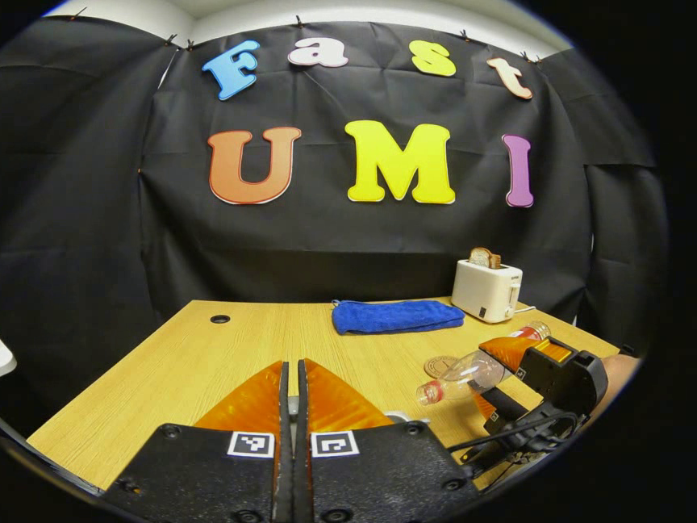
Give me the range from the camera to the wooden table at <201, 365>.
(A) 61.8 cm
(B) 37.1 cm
B
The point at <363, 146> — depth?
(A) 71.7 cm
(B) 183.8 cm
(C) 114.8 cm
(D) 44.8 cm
A
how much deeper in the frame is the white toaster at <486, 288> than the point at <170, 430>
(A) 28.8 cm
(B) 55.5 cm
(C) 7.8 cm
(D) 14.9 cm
B
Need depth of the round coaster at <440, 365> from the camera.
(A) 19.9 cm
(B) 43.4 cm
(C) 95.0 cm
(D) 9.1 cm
B
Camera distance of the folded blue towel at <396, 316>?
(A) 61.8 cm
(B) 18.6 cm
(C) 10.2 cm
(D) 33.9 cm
A
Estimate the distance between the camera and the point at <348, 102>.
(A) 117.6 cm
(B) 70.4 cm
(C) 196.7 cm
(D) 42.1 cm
B
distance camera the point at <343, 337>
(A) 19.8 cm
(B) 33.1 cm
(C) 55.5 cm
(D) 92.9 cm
C
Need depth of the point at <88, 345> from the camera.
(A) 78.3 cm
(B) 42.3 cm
B
